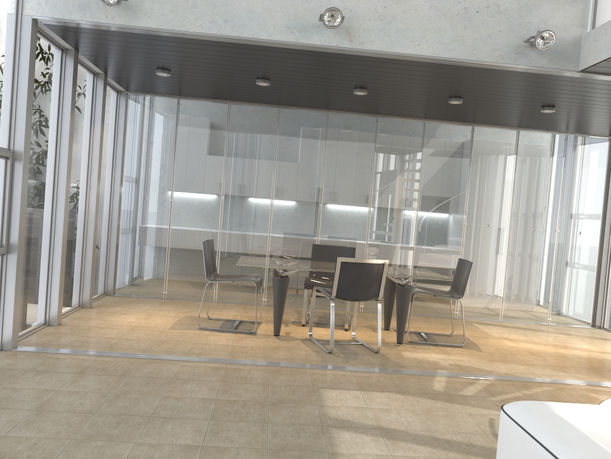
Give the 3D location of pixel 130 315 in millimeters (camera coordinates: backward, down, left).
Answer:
(-5929, 966, 1962)

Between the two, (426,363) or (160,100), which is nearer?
(426,363)

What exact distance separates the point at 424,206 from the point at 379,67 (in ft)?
9.39

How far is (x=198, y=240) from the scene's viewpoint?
7.11 meters

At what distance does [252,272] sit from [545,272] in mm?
4088

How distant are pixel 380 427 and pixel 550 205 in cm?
523

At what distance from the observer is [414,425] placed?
3416 millimetres

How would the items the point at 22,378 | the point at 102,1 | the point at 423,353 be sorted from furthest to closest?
the point at 423,353
the point at 102,1
the point at 22,378

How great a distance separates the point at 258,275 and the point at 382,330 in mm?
1606

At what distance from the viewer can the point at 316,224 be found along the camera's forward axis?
7.22 meters

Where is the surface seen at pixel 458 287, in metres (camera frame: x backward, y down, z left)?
(-5.99, 0.66, -1.73)

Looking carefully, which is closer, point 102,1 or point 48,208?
point 102,1

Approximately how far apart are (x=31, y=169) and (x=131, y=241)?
8.18 feet

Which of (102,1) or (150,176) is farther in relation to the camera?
(150,176)

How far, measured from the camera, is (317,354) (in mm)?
4958

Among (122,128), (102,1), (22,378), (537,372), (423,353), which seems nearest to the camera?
(22,378)

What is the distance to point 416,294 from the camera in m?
7.34

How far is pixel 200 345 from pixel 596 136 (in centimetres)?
608

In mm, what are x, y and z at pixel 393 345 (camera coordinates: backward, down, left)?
(-5522, 1211, -918)

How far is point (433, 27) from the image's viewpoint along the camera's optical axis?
4424 mm

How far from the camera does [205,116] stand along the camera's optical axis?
7.05 metres

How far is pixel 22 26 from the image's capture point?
13.8ft

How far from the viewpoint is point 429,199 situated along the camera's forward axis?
7295 mm
